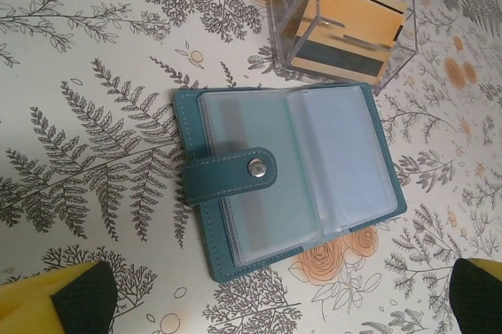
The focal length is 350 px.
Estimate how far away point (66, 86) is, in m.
0.161
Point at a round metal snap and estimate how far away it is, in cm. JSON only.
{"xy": [257, 167], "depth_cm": 17.6}
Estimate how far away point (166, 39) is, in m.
0.197
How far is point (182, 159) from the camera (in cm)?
18.3
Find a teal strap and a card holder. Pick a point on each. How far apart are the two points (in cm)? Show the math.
Teal strap: pixel (215, 176), depth ≈ 16.9 cm
Card holder: pixel (322, 182), depth ≈ 21.8 cm
Difference in the image plane ≈ 5.9 cm
Depth difference = 21.8 - 16.9 = 4.9 cm
Straight-line distance = sqrt(difference in the image plane^2 + depth difference^2) = sqrt(5.9^2 + 4.9^2) = 7.7 cm
